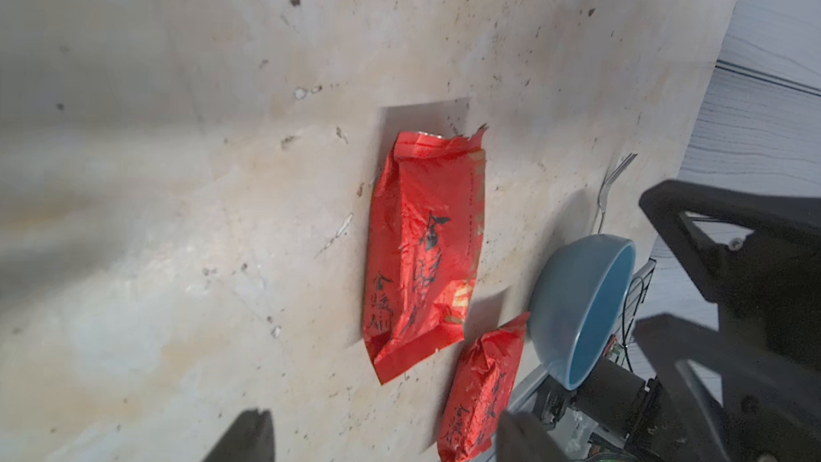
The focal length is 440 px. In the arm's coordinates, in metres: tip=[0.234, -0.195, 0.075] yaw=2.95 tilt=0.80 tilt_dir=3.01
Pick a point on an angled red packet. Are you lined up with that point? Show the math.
Angled red packet: pixel (425, 236)
Going straight down, the gripper lands at: (227, 288)
Offset right in the picture ≈ 0.068 m
Offset up in the picture ≈ -0.003 m
Picture right, in the arm's axes = (cos(yaw), sin(yaw)) = (cos(2.95), sin(2.95)) = (-0.982, 0.190)
Picture up, in the arm's axes = (-sin(yaw), cos(yaw)) = (-0.190, -0.982)
Move = offset right × picture right + offset up × picture up = 0.068 × (-0.982, 0.190) + (-0.003) × (-0.190, -0.982) = (-0.066, 0.016) m
New position = tip + move = (0.234, -0.195) + (-0.066, 0.016) = (0.168, -0.179) m
Distance to move = √((-0.066)² + 0.016²) = 0.068 m
Lined up (within 0.02 m)? 0.068 ≥ 0.02, so no
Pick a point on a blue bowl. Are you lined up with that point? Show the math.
Blue bowl: pixel (583, 283)
Going straight down, the gripper lands at: (227, 288)
Offset right in the picture ≈ 0.234 m
Offset up in the picture ≈ -0.106 m
Picture right, in the arm's axes = (cos(yaw), sin(yaw)) = (cos(2.95), sin(2.95)) = (-0.982, 0.190)
Picture up, in the arm's axes = (-sin(yaw), cos(yaw)) = (-0.190, -0.982)
Move = offset right × picture right + offset up × picture up = 0.234 × (-0.982, 0.190) + (-0.106) × (-0.190, -0.982) = (-0.210, 0.149) m
New position = tip + move = (0.234, -0.195) + (-0.210, 0.149) = (0.024, -0.046) m
Distance to move = √((-0.210)² + 0.149²) = 0.257 m
Lined up (within 0.02 m)? 0.257 ≥ 0.02, so no
